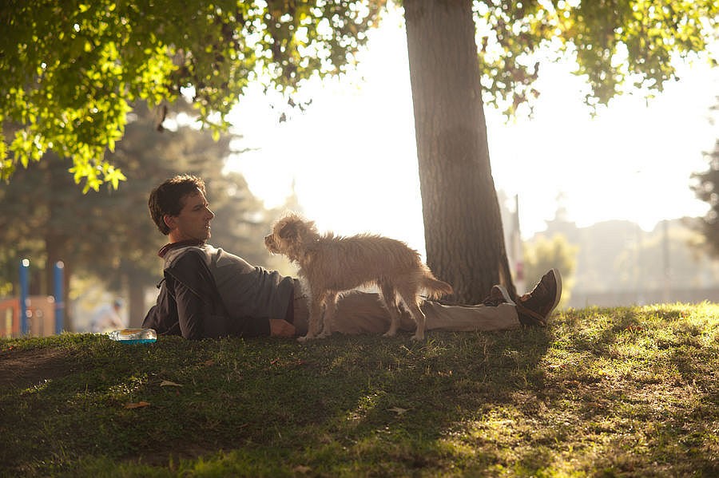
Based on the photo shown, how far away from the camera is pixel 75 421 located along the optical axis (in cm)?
488

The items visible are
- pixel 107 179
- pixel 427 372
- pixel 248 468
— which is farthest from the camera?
pixel 107 179

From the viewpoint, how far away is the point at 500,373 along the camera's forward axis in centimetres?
585

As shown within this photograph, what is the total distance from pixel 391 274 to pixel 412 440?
243cm

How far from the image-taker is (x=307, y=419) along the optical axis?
498 centimetres

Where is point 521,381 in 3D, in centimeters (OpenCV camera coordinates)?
(129, 113, 570)

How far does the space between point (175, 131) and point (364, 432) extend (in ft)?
92.2

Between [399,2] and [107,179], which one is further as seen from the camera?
[399,2]

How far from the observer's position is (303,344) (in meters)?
6.54

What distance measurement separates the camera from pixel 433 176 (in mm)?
8234

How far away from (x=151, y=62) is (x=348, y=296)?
392 centimetres

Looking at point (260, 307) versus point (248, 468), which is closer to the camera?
point (248, 468)

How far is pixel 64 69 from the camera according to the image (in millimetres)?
7352

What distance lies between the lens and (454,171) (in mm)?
8109

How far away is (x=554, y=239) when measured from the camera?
148 ft

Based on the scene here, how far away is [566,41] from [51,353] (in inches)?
345

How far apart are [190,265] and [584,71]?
7.47 meters

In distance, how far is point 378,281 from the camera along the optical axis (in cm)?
697

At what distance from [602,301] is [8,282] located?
53296 millimetres

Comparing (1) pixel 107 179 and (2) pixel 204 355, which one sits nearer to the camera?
(2) pixel 204 355

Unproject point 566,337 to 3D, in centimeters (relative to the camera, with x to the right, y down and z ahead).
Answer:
(201, 96, 697)

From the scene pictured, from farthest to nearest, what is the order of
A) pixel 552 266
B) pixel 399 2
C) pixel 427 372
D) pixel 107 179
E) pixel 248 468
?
pixel 552 266
pixel 399 2
pixel 107 179
pixel 427 372
pixel 248 468

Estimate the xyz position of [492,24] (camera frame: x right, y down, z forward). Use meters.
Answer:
(2.04, -3.30, 10.98)
